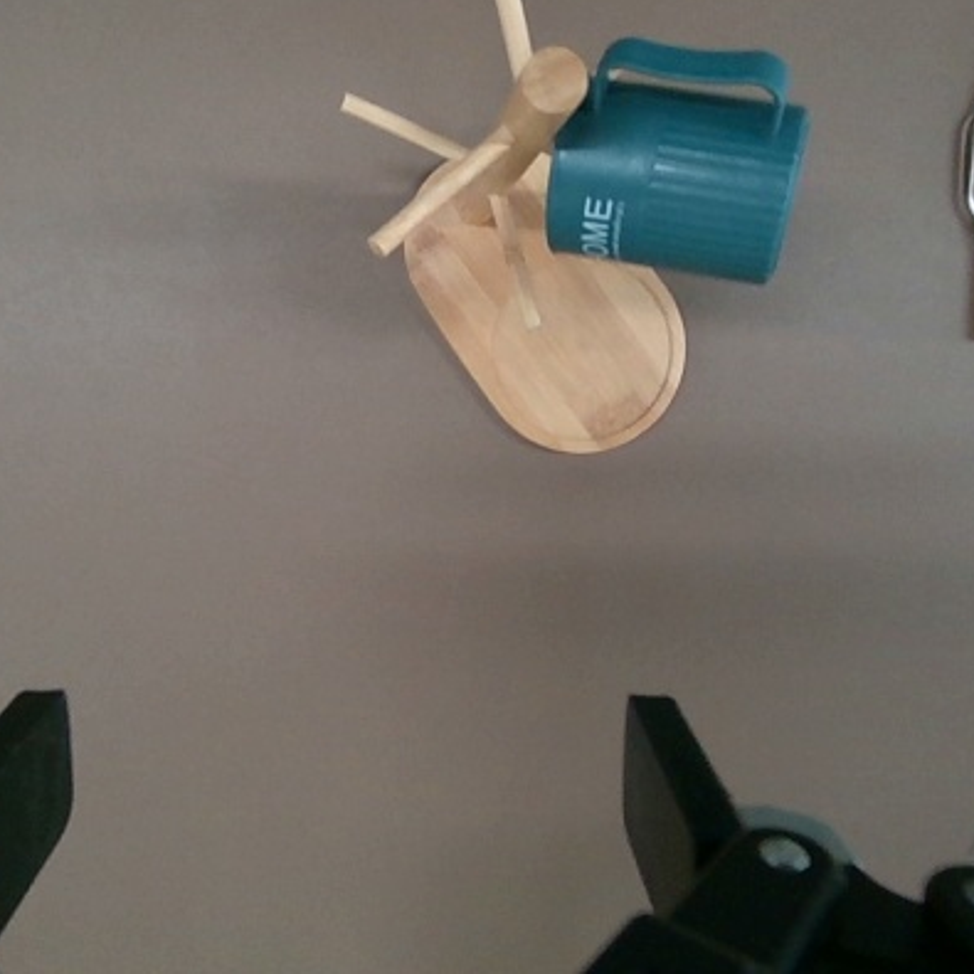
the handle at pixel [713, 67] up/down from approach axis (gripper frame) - up by 170 millimeters
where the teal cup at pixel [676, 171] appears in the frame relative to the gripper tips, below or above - above
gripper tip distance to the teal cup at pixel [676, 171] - 293 millimeters
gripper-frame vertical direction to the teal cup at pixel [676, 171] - up
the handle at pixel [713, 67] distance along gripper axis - 224 millimeters
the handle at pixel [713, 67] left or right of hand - right
